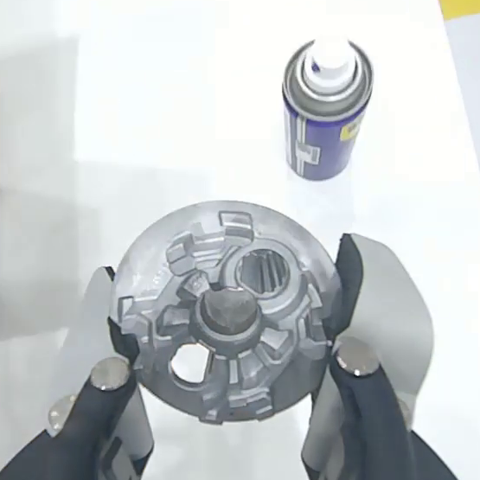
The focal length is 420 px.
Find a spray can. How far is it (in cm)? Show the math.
Location: (323, 121)
Edges: (284, 108), (367, 108)
Size in pixels = 367 - 284 = 83 px
Actual size ≈ 4.1 cm
Distance = focal length * actual size / size in pixels = 420 * 4.1 / 83 = 20.7 cm
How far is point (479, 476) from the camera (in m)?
0.254
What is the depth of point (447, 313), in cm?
26.7
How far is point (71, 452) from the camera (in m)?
0.071
